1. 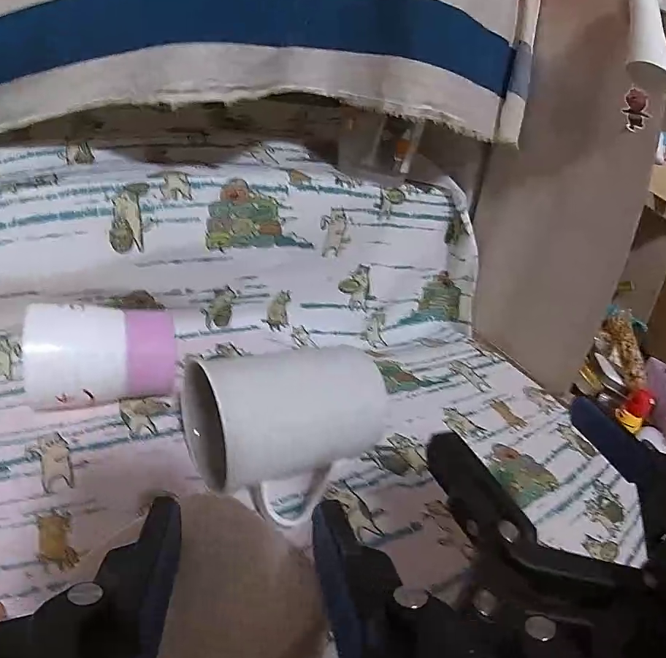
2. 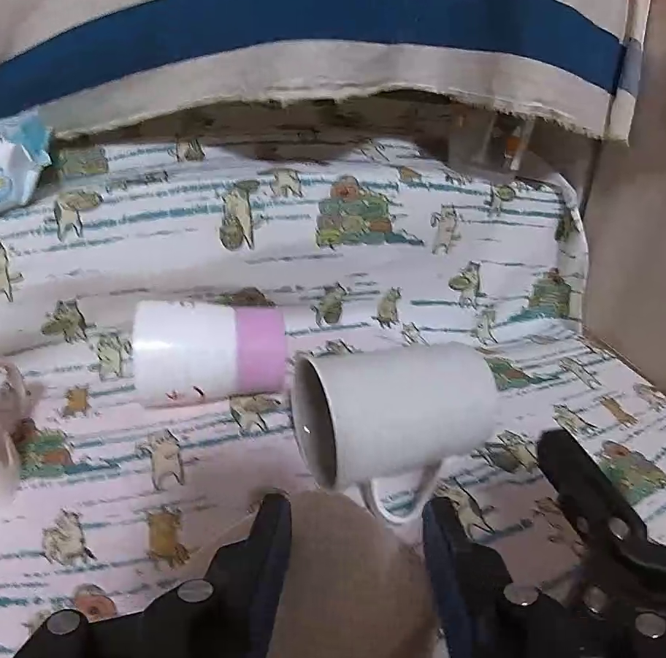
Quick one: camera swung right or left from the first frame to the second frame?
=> left
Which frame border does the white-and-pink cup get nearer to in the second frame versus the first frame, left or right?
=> right
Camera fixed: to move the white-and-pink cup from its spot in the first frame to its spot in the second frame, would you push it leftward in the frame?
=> no
